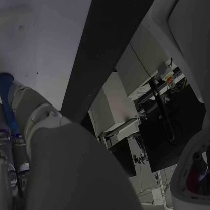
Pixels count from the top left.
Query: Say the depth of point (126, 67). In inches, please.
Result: about 45.9 in
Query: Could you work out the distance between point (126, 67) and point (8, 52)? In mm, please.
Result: about 1120 mm
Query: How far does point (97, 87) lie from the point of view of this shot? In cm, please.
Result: about 25.3 cm
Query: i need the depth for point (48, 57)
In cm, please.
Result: about 13.3 cm
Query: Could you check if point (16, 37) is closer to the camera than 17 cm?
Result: yes
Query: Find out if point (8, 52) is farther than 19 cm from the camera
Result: no
